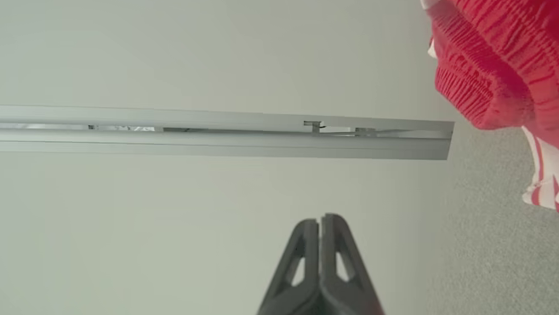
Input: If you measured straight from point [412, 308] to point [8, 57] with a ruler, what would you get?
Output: Approx. 82.5 cm
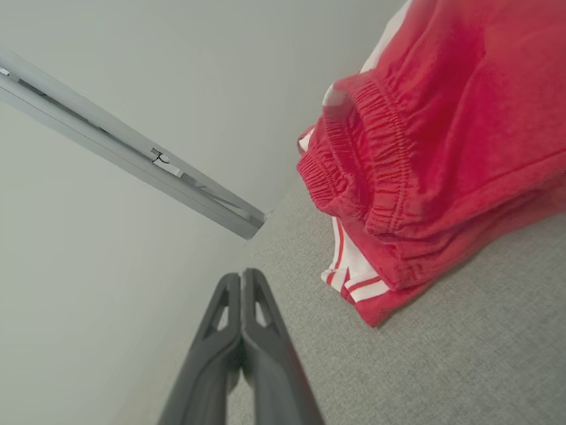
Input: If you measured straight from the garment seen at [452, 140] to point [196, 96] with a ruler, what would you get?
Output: Approx. 51.7 cm
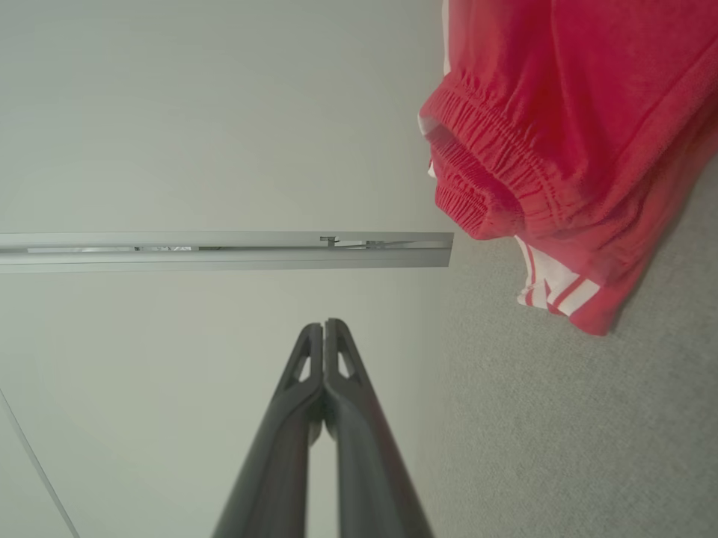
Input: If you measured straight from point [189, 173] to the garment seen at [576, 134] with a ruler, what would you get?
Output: Approx. 61.9 cm
